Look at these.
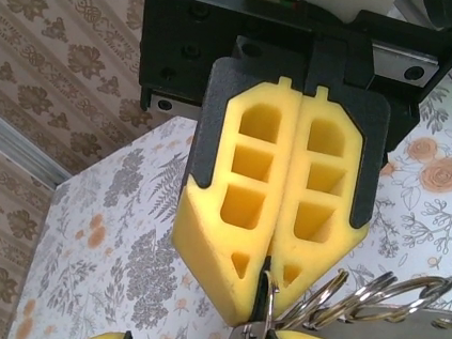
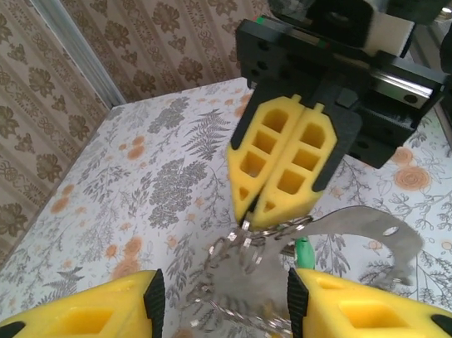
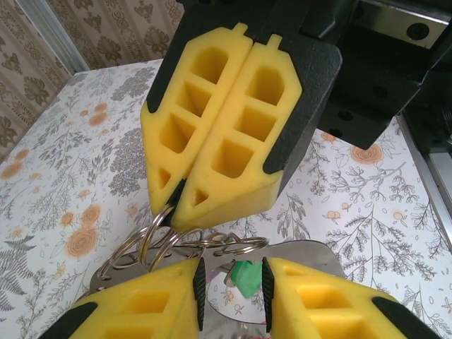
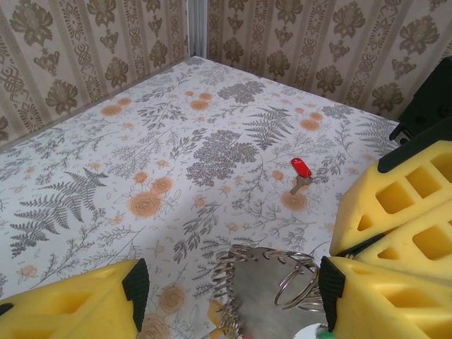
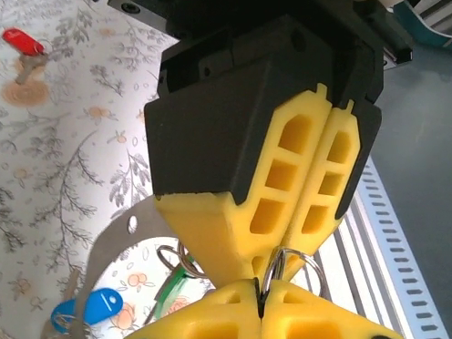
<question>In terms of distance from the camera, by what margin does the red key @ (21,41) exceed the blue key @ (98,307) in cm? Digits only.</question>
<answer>13.9</answer>
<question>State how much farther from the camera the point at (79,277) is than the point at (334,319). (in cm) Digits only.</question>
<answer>19.6</answer>
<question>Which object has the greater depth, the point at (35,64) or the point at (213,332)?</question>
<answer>point at (35,64)</answer>
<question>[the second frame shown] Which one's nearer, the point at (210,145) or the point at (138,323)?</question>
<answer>point at (138,323)</answer>
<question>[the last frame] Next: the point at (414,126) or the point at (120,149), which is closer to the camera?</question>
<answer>point at (120,149)</answer>
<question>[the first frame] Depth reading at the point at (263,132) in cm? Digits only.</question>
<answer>12.2</answer>
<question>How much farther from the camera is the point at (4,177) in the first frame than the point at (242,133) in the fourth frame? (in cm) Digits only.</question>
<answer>28.1</answer>
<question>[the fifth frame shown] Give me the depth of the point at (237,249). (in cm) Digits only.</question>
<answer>9.1</answer>
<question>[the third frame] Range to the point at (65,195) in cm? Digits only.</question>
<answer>43.5</answer>
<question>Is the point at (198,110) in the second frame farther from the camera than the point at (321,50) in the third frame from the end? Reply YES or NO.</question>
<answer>YES</answer>
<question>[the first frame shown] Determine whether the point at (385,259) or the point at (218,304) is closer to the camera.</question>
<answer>point at (218,304)</answer>
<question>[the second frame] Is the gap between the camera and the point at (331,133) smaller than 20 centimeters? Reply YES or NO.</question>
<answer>YES</answer>
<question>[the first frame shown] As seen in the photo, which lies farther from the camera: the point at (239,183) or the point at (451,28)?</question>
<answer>point at (451,28)</answer>
